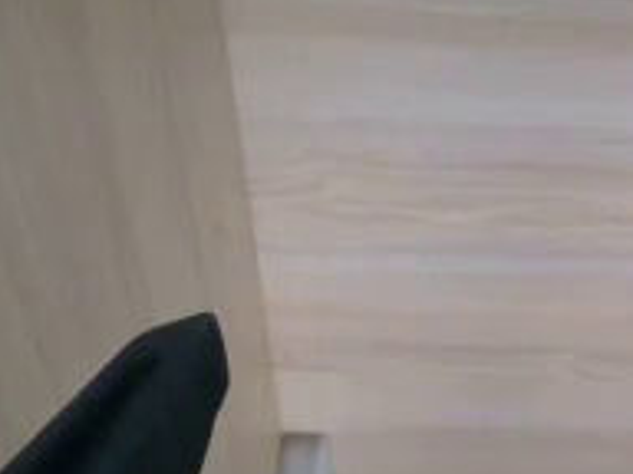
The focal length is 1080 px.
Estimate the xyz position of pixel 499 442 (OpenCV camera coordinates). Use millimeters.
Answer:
(173, 197, 1023)

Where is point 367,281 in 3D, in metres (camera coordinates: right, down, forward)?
(0.043, 0.038, 0.911)

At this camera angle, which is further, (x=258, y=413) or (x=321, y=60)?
(x=258, y=413)

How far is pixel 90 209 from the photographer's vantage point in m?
0.527

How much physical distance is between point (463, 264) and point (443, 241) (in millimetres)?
29

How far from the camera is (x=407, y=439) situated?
1028 mm

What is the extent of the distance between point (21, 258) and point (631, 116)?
488mm

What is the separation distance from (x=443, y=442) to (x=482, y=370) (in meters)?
0.105

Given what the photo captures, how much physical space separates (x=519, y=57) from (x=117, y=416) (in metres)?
0.694

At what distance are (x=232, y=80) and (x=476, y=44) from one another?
0.169m

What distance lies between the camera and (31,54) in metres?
0.461

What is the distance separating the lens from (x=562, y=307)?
0.913 m

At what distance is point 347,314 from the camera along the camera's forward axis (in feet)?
3.061

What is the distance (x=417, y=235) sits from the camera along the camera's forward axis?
34.54 inches

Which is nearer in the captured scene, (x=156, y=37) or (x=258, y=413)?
(x=156, y=37)

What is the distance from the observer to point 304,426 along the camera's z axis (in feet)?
3.354

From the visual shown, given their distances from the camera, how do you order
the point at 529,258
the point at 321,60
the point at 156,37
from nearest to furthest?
1. the point at 156,37
2. the point at 321,60
3. the point at 529,258

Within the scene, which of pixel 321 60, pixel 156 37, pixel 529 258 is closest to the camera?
pixel 156 37

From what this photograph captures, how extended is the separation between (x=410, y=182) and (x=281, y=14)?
158 millimetres

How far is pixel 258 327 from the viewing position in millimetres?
908

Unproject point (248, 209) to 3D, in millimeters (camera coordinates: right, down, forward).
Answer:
(-46, -18, 859)

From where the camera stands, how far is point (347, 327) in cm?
94.4
